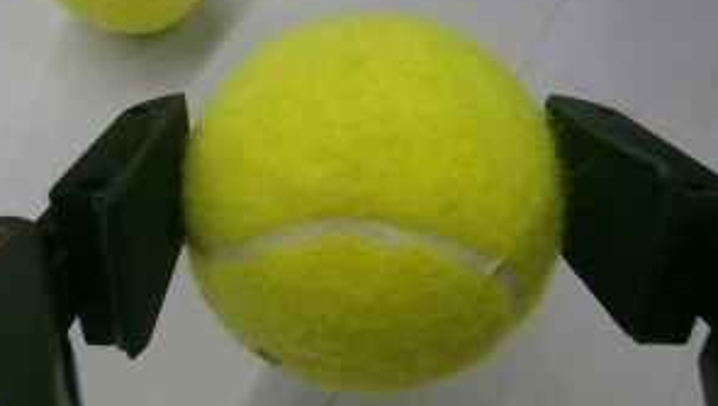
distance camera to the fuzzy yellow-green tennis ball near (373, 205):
0.081 m.
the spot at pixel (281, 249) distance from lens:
0.084 m.
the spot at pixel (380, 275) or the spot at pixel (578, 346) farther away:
The spot at pixel (578, 346).
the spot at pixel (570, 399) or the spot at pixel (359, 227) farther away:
The spot at pixel (570, 399).
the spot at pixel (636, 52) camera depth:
0.228 m.
